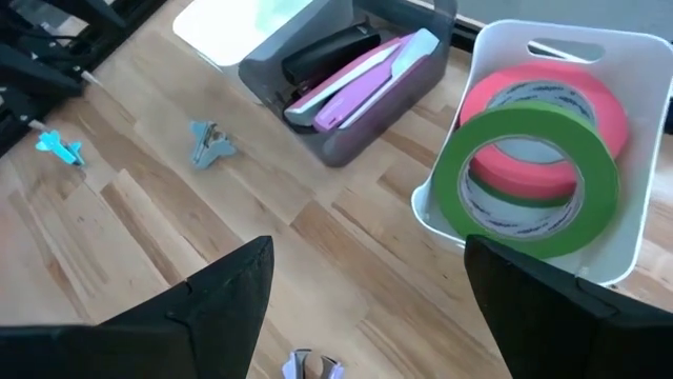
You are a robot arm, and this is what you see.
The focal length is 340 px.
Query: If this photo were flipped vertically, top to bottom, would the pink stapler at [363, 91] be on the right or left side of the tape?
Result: left
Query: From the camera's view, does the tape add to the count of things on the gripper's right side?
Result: yes
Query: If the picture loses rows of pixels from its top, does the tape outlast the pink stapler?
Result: yes
